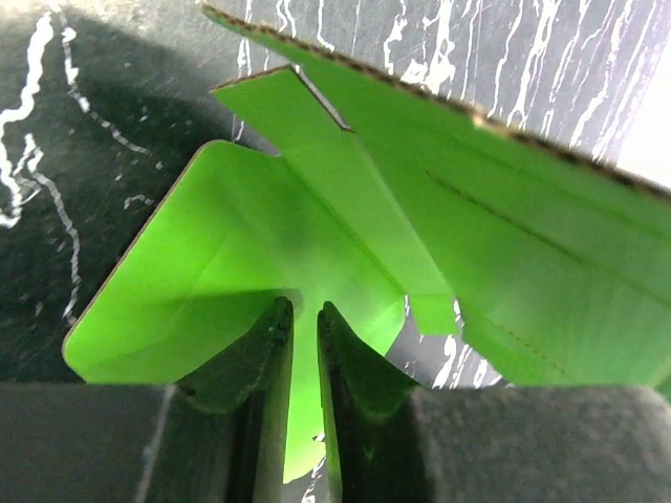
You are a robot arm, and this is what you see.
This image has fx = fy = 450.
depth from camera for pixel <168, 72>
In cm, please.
Close to 9.5 cm.

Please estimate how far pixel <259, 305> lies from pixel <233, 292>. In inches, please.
My estimate is 0.5 in.

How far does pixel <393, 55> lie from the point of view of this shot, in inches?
That's 6.0 in.

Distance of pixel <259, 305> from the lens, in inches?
The camera is 5.5 in from pixel <259, 305>.

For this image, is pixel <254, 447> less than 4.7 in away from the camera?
Yes.

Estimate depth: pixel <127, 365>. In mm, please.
Approximately 113 mm.

